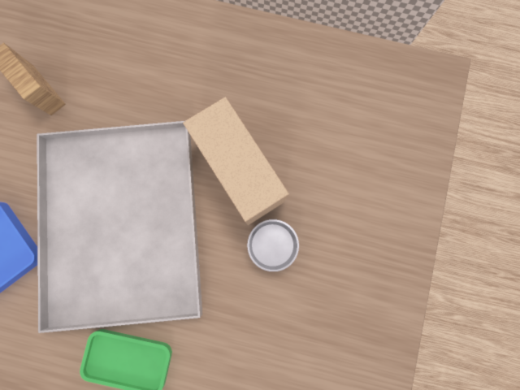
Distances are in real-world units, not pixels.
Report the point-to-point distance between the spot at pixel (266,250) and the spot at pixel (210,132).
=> Approx. 191 mm
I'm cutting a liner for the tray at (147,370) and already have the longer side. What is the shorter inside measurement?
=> Approx. 58 mm
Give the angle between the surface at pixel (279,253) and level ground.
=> Approx. 0 degrees
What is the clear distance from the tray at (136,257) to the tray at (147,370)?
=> Approx. 7 mm
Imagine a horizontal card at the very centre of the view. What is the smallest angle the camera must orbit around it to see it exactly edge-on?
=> Approx. 82 degrees
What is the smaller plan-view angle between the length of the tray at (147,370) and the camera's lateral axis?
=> Approx. 12 degrees
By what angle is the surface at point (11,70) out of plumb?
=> Approx. 90 degrees
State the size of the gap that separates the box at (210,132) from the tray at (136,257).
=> Approx. 9 mm
